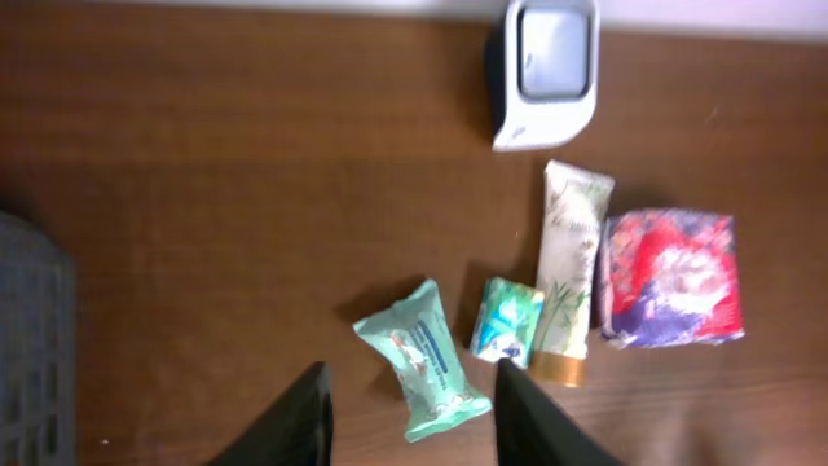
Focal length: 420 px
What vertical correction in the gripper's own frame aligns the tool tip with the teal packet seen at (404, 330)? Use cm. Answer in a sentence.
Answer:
The up/down move of the end effector in its own frame that lines it up with the teal packet seen at (404, 330) is 16.1 centimetres down.
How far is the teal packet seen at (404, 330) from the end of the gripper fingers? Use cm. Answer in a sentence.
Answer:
The teal packet seen at (404, 330) lies roughly 27.0 centimetres from the fingertips.
